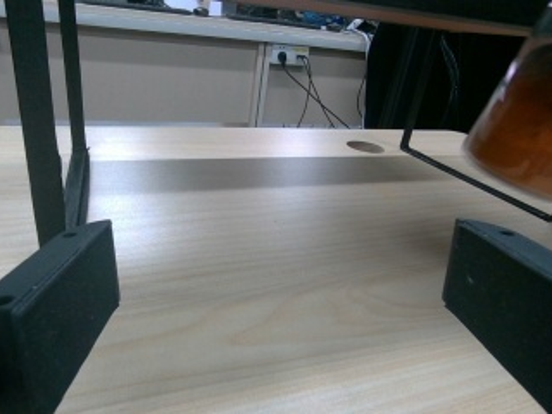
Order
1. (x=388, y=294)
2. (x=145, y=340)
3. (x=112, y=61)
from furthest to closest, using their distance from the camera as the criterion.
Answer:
(x=112, y=61), (x=388, y=294), (x=145, y=340)

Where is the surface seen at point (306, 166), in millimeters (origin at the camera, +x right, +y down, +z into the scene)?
(36, -49, 460)

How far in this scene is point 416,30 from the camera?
132.3 cm

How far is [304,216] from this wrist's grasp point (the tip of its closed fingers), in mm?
213

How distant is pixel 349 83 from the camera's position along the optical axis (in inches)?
63.08

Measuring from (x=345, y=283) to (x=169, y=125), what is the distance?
4.132ft

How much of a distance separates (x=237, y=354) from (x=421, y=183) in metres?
0.354

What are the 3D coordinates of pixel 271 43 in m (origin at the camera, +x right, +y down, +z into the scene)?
(-0.018, -0.601, 1.382)

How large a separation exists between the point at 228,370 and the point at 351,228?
0.181 metres

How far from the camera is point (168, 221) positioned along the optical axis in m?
0.283

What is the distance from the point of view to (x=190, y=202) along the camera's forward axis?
0.318 m

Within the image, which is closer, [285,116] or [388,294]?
[388,294]

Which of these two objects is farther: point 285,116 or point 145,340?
point 285,116

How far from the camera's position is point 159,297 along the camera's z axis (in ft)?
0.666

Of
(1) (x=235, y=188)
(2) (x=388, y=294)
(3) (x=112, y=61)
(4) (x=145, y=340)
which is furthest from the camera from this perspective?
(3) (x=112, y=61)

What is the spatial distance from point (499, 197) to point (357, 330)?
1.083 ft

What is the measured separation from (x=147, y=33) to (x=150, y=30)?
0.022 metres

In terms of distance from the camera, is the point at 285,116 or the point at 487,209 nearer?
the point at 487,209

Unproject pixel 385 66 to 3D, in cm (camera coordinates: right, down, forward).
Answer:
(42.6, -55.0, 149.7)

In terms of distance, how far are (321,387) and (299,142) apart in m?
0.420

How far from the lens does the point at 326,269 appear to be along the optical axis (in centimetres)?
25.8

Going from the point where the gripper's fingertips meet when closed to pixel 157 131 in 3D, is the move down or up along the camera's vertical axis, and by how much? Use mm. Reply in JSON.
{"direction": "up", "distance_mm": 110}

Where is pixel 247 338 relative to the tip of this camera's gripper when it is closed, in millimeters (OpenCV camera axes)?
(-16, 58, 71)

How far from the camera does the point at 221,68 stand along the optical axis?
1355 mm

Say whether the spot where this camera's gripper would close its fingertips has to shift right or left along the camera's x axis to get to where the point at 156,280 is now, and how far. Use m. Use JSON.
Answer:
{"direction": "left", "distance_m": 0.072}

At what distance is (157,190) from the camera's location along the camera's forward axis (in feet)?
1.090

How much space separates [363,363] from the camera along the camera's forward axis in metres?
0.183
